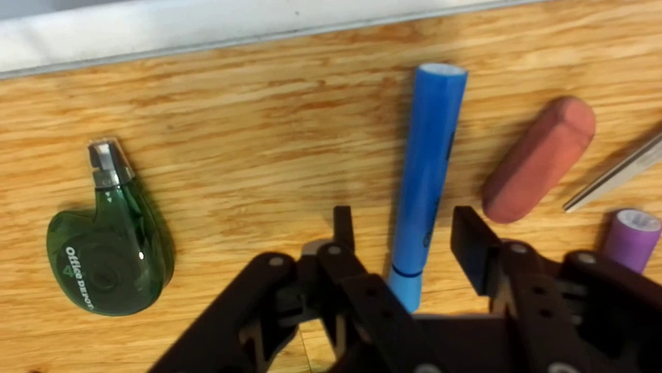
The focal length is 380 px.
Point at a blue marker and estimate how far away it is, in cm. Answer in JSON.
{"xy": [429, 170], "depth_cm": 14.5}
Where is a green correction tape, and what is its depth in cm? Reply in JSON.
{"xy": [109, 253], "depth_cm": 16.1}
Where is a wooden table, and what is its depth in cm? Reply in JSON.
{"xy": [248, 207], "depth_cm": 17.2}
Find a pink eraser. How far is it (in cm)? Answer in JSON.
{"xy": [541, 160], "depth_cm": 14.9}
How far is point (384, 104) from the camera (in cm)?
14.8
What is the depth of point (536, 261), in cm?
11.9
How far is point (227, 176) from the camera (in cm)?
16.4
